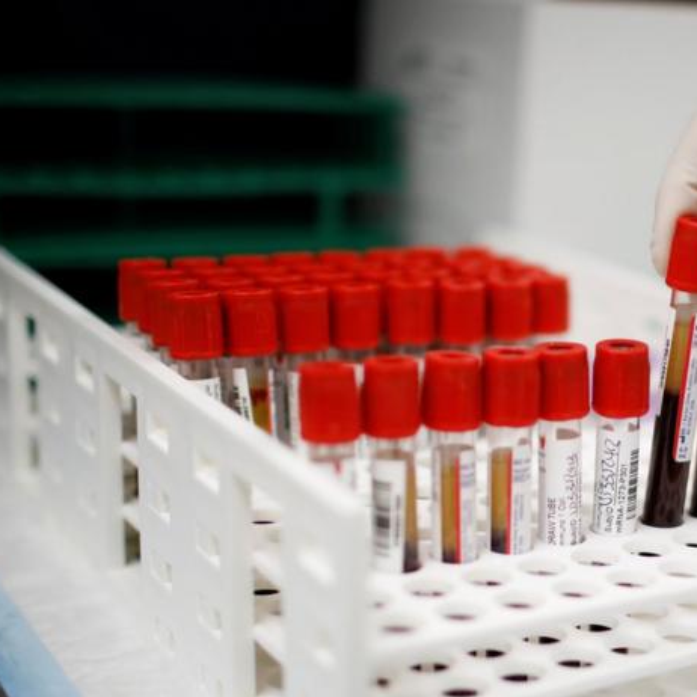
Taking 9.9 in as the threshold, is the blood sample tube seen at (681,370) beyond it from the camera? yes
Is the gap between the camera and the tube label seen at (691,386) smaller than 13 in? no
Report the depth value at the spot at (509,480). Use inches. 22.0 in
